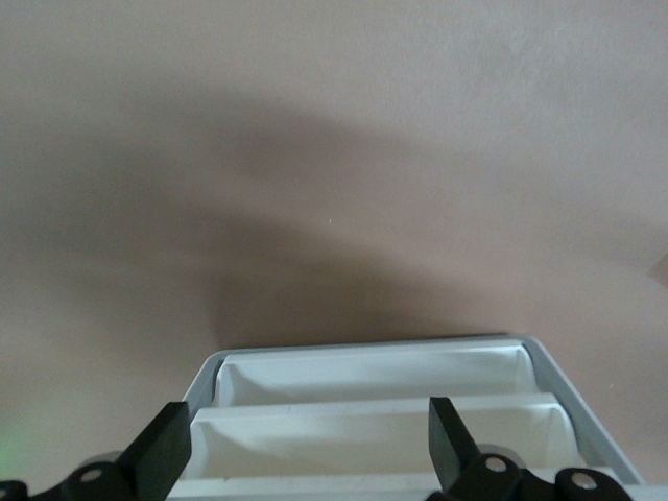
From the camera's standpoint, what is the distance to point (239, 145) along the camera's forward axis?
295mm

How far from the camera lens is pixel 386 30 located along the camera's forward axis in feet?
0.86

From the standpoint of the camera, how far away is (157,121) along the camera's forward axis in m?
0.29

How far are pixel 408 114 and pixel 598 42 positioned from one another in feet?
0.41

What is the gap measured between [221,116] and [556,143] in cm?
23.8

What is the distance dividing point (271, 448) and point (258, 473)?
0.02 metres

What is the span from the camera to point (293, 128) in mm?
289

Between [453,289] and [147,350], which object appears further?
[147,350]

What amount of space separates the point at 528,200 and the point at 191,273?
0.27m

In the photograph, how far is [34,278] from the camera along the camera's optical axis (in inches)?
13.73

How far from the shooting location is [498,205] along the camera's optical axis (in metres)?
0.30

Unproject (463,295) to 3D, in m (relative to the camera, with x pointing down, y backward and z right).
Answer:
(0.034, -0.331, 0.104)

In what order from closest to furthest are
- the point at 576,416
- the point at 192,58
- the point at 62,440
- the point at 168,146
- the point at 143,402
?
the point at 576,416 < the point at 192,58 < the point at 168,146 < the point at 143,402 < the point at 62,440

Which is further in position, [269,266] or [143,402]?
[143,402]

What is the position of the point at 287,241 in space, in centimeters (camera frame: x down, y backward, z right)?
(-1.1, -32.2, -4.0)

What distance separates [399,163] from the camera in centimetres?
29.4

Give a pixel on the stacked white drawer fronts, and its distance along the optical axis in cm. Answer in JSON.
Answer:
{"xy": [365, 428], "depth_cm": 27.3}

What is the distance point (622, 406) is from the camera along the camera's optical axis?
0.36m
